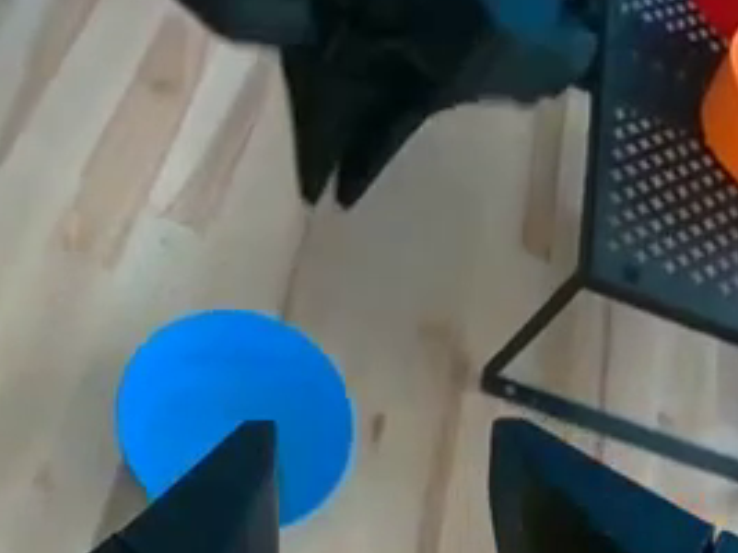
Q: I'd like to know the distance between pixel (x=9, y=153) and pixel (x=98, y=410). In inches, please.
A: 6.9 inches.
Q: What is the depth value of pixel (x=125, y=15)? In inches, please.
A: 24.5 inches.
Q: What's the camera depth reading for pixel (x=98, y=410)? In inches, please.
A: 18.4 inches.
Q: Pixel (x=482, y=76) and pixel (x=322, y=338): distance? In inches, please.
A: 9.1 inches.
Q: Can you tell me which is farther away, pixel (x=482, y=76) or pixel (x=322, y=338)?
A: Pixel (x=322, y=338).
